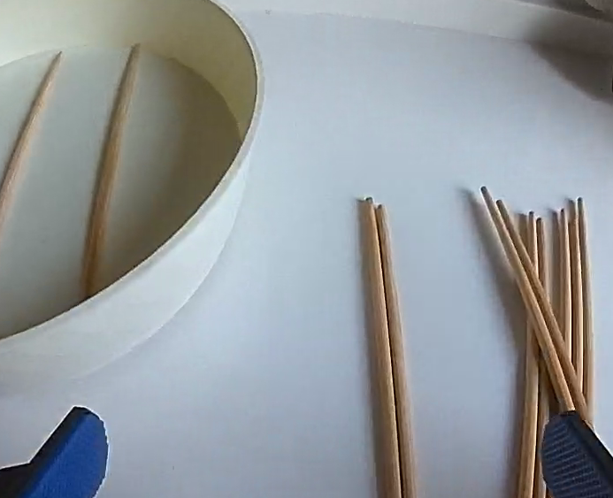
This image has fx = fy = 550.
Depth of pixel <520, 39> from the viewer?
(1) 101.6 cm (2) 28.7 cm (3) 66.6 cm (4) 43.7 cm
4
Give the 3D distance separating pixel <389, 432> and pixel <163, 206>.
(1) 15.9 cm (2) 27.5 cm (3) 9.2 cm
1
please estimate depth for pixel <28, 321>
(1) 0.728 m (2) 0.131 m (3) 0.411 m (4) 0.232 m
4
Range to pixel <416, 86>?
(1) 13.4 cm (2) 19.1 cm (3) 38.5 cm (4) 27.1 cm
3
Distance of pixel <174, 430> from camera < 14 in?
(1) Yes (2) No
1
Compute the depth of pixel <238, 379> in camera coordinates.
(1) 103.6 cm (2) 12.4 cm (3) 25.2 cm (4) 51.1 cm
3
